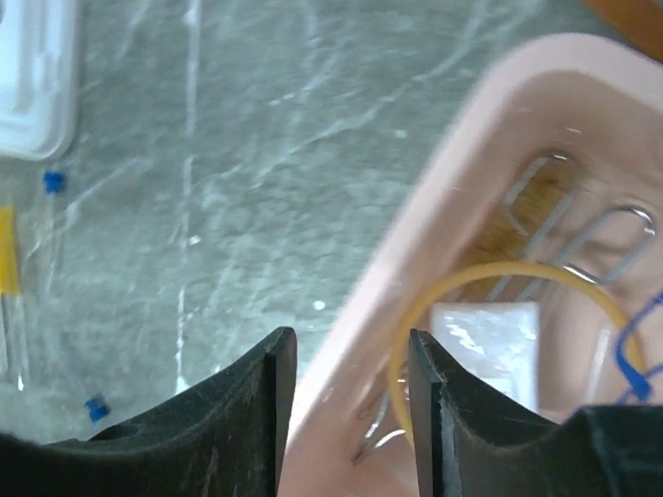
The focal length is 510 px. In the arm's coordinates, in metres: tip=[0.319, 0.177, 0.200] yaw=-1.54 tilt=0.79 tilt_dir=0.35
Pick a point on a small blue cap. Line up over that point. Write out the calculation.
Small blue cap: pixel (52, 179)
Going straight down, the gripper lands at: (401, 305)
Offset right in the image ≈ -0.327 m
Offset up in the image ≈ 0.065 m
Image right, in the arm's axes = (cos(yaw), sin(yaw)) = (cos(-1.54), sin(-1.54)) = (0.031, -1.000)
Image up, in the arm's axes = (-sin(yaw), cos(yaw)) = (1.000, 0.031)
Move = offset right × image right + offset up × image up = -0.327 × (0.031, -1.000) + 0.065 × (1.000, 0.031) = (0.055, 0.329) m
Target = tip + move = (0.319, 0.177) + (0.055, 0.329) = (0.374, 0.506) m
Distance to move = √(0.055² + 0.329²) = 0.334 m
Already lined up (within 0.02 m)? 0.334 ≥ 0.02, so no
